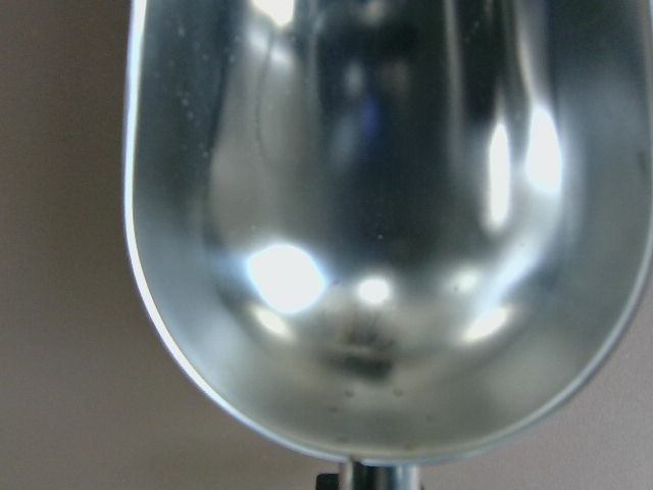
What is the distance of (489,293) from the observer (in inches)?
4.91

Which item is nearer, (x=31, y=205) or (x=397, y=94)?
(x=397, y=94)

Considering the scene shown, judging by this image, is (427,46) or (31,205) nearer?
(427,46)

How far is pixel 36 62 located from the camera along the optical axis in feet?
0.42

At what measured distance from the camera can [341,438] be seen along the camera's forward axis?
108 mm

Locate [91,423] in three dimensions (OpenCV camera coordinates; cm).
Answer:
(-9.1, 6.9, 18.1)

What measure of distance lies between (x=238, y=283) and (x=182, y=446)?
97 millimetres

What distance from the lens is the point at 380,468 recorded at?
0.11 meters

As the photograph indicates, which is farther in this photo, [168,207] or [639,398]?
[639,398]

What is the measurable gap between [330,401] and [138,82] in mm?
90

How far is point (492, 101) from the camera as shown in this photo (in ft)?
0.40

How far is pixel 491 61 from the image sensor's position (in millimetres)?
121

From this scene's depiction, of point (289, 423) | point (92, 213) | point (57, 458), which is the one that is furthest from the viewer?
point (57, 458)

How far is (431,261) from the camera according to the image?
126 mm

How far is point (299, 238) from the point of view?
4.92 inches

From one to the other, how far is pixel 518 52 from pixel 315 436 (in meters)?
0.11

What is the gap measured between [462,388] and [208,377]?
62 mm

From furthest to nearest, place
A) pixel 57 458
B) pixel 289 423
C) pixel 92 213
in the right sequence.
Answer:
pixel 57 458 → pixel 92 213 → pixel 289 423

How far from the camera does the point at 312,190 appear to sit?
12.6cm

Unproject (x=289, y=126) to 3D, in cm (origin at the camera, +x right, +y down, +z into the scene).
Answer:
(-1.0, -3.1, 12.5)

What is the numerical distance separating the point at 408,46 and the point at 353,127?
0.03m

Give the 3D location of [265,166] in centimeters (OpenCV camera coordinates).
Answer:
(-1.6, -2.0, 12.5)
